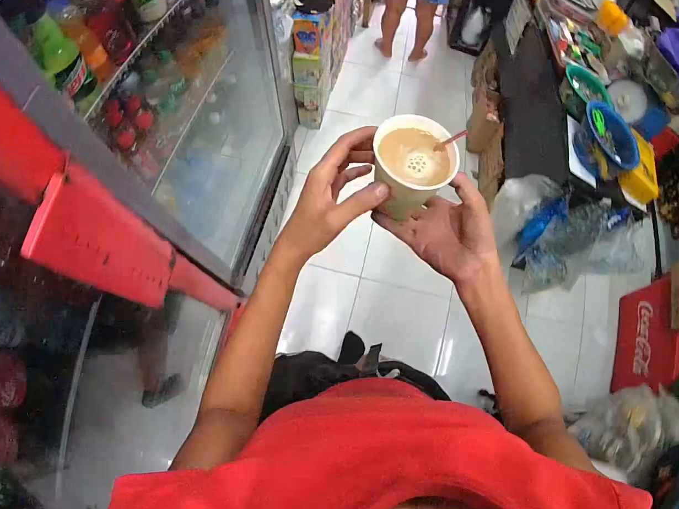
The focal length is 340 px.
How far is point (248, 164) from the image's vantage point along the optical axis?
42.12 inches

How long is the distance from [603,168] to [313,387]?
0.891 metres

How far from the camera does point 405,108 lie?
1764 mm

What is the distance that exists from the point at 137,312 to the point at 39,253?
982 millimetres

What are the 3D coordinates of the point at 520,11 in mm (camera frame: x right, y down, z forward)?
(882, -1079, 1096)

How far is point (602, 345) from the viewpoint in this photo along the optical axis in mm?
1383

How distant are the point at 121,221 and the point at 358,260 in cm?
118.1

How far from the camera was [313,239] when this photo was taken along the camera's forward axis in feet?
0.987

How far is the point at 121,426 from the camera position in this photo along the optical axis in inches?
42.10

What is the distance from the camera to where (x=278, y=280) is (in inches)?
12.57

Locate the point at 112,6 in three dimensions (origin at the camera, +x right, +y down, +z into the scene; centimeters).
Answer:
(-34.3, -37.9, 32.6)

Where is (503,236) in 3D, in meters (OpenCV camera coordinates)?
(0.539, -0.048, 1.017)

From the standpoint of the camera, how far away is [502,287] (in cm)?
32.8

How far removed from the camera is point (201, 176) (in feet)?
2.911

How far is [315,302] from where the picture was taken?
1428 mm
